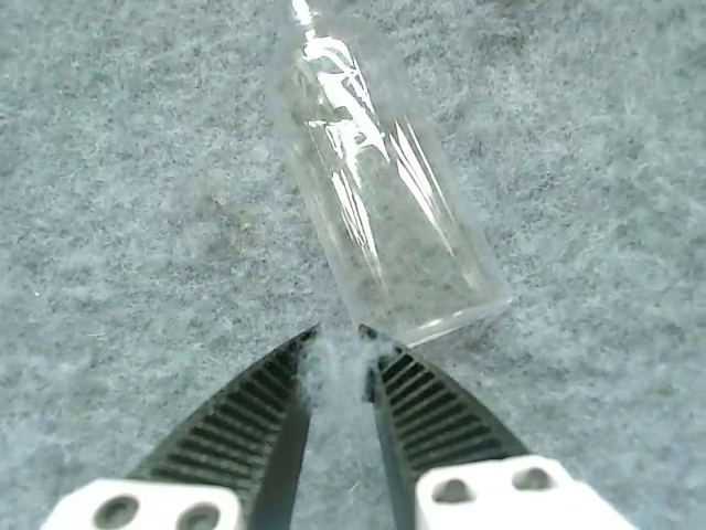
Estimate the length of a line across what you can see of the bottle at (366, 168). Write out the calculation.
Actual span ~ 4.8 cm
Edges: (303, 197), (436, 137)
Span in the image = sqrt((436 - 303)**2 + (197 - 137)**2) = 146 px
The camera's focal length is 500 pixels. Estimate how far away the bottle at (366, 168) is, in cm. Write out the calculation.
Depth = focal length * actual span / span in the image = 500 * 4.8 / 146 = 16.4 cm
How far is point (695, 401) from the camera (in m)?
0.143
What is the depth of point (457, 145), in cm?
16.5
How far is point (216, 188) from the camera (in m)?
0.169
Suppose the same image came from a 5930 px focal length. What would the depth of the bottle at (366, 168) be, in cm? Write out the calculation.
Depth = focal length * actual span / span in the image = 5930 * 4.8 / 146 = 195.0 cm
